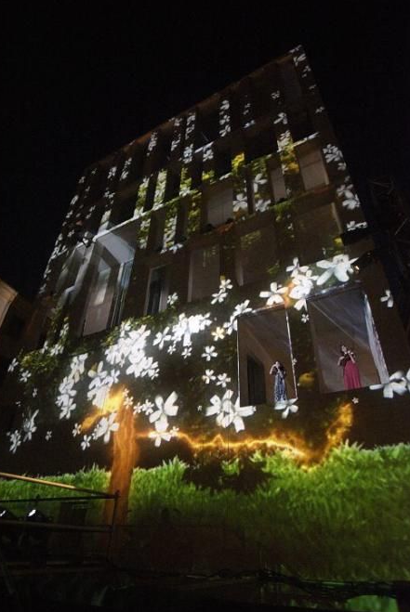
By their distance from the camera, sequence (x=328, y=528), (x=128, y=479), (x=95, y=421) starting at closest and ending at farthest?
(x=328, y=528), (x=128, y=479), (x=95, y=421)

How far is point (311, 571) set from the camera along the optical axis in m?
5.27

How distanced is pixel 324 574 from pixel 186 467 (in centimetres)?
299

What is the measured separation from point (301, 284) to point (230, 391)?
9.63 ft

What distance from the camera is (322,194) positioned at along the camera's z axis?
31.4ft

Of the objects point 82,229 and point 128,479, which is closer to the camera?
point 128,479

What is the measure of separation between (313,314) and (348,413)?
335 cm

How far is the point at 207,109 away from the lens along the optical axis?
1675cm

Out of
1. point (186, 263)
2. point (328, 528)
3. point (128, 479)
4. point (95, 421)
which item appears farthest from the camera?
point (186, 263)

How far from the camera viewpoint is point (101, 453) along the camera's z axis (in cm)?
849

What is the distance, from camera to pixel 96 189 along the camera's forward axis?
17796mm

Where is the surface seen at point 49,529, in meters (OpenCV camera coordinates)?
(-1.93, 2.78, 4.42)

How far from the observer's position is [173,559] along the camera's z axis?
6357 millimetres

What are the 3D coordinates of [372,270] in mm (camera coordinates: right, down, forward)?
(3507, -742, 7488)

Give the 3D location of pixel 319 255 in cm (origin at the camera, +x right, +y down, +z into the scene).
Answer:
(280, -123, 876)

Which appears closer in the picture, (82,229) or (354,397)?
(354,397)

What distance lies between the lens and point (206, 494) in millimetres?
6694

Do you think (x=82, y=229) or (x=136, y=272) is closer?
(x=136, y=272)

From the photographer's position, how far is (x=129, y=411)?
343 inches

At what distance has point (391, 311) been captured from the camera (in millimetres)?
6867

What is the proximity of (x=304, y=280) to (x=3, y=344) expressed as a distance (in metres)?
23.7

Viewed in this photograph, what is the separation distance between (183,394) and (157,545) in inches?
116

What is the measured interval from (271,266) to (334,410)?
13.0 ft
